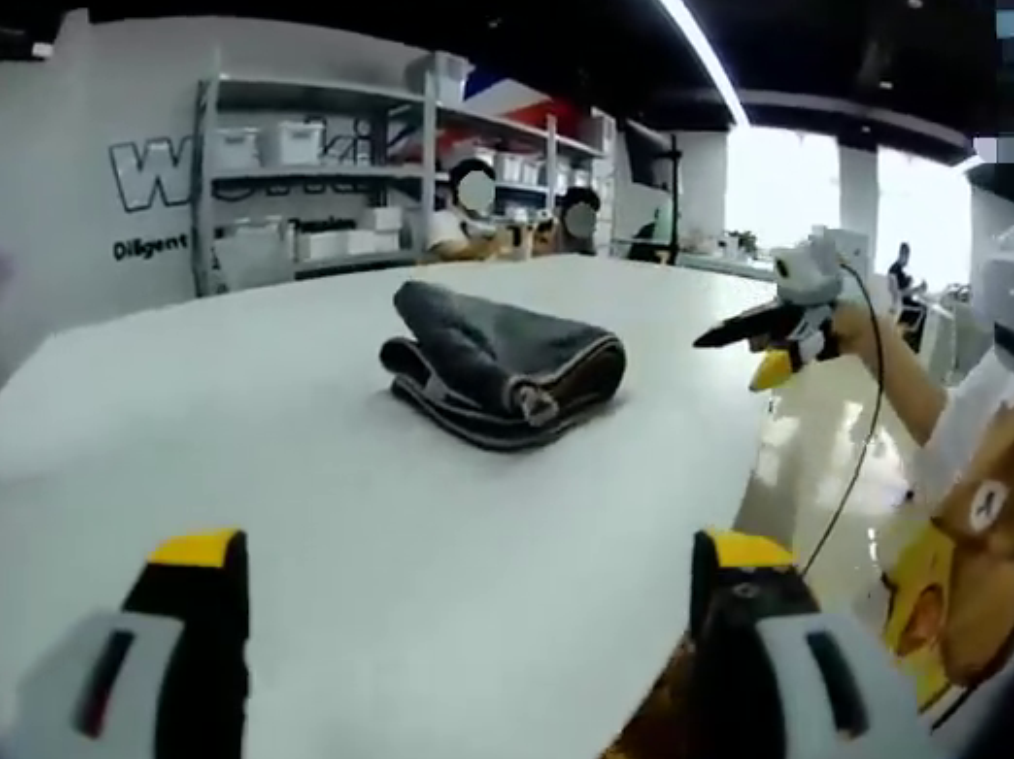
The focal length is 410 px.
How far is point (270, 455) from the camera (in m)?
0.279
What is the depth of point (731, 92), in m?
3.322
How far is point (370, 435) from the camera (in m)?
0.322
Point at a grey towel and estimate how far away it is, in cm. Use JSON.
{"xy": [507, 377], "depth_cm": 29.4}
